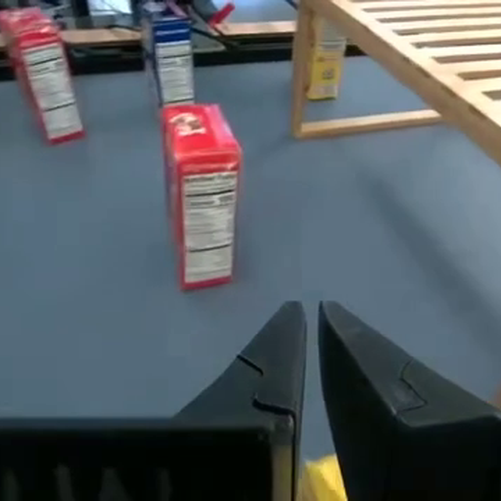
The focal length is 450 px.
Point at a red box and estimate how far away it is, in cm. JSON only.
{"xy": [203, 155], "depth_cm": 28.1}
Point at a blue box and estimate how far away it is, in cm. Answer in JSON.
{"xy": [166, 43], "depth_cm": 47.0}
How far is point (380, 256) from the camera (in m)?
0.398
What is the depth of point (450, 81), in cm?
27.4
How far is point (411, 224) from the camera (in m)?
0.433
